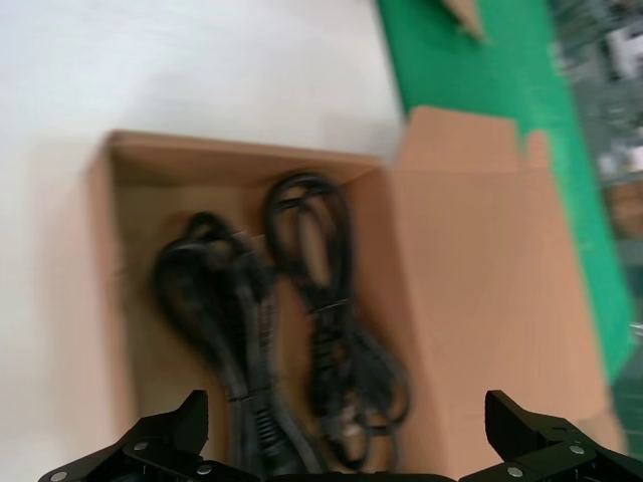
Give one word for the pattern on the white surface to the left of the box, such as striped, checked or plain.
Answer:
Plain
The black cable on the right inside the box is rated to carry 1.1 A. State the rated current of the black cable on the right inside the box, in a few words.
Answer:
1.1 A
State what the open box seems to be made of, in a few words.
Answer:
Brown cardboard
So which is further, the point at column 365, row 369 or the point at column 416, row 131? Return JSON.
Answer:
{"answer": "point at column 416, row 131"}
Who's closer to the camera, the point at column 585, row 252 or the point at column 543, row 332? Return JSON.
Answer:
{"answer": "point at column 543, row 332"}
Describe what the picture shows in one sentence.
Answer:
A slightly blurry view from above of an open cardboard box holding bundled black cables, on a white surface beside a green strip, with black gripper parts at the bottom edge.
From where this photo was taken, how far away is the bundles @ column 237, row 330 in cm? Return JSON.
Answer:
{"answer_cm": 20.0}
